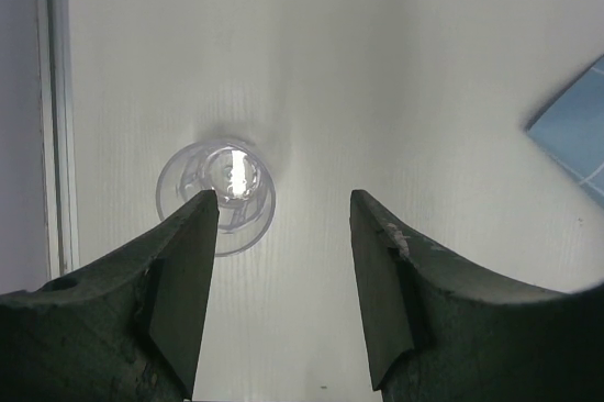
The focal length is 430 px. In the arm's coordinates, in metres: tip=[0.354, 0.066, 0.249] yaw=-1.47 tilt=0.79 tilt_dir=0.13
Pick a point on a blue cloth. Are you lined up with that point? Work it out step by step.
Blue cloth: pixel (584, 131)
Going straight down, the gripper lands at: (290, 138)
Offset right in the image ≈ 0.261 m
Offset up in the image ≈ 0.007 m
Image right, in the arm's axes = (cos(yaw), sin(yaw)) = (cos(-1.47), sin(-1.47)) = (0.101, -0.995)
Image up, in the arm's axes = (-sin(yaw), cos(yaw)) = (0.995, 0.101)
Move = offset right × image right + offset up × image up = 0.261 × (0.101, -0.995) + 0.007 × (0.995, 0.101) = (0.033, -0.259) m
New position = tip + move = (0.354, 0.066) + (0.033, -0.259) = (0.387, -0.193) m
Distance to move = √(0.033² + (-0.259)²) = 0.261 m
Lined up (within 0.02 m)? 0.261 ≥ 0.02, so no
